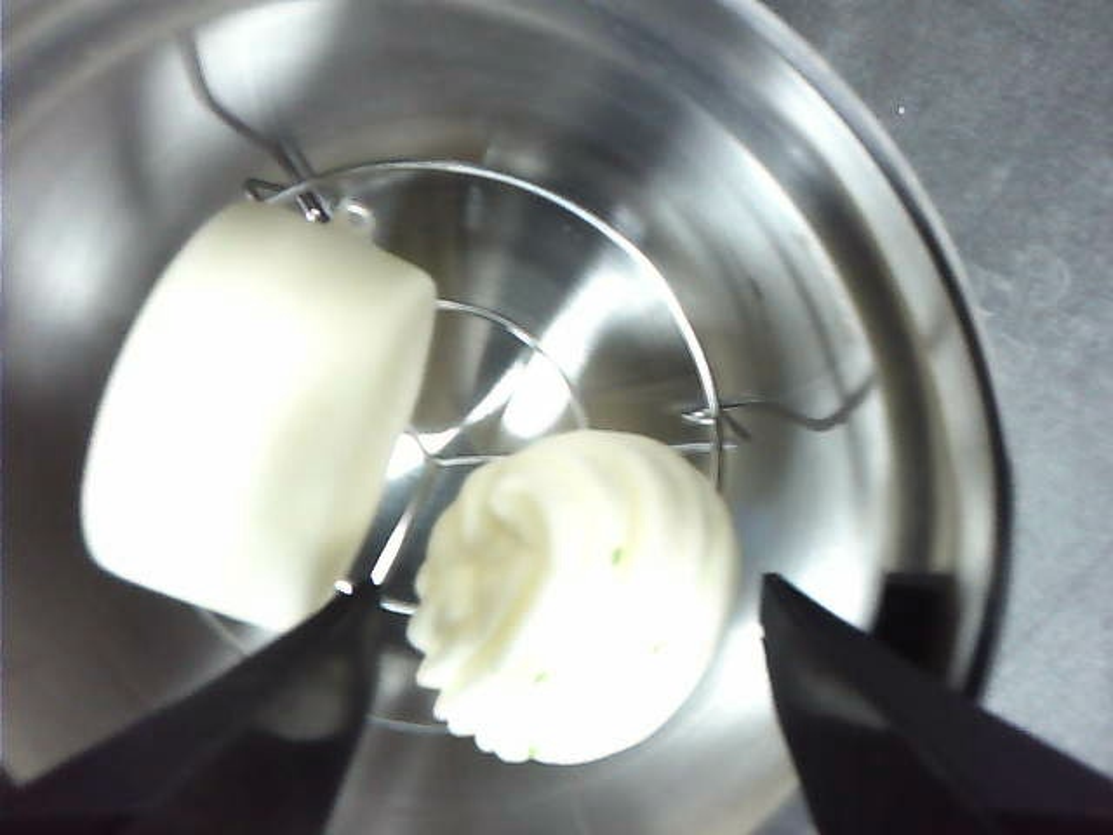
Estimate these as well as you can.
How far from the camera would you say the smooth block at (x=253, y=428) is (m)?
approx. 0.102 metres
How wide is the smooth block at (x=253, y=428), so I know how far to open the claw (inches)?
approx. 1.5 inches
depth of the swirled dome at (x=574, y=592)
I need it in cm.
approx. 11.5 centimetres
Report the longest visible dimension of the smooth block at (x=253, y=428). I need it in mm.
approx. 56 millimetres
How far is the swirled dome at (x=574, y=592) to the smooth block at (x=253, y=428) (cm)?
approx. 5.0 centimetres
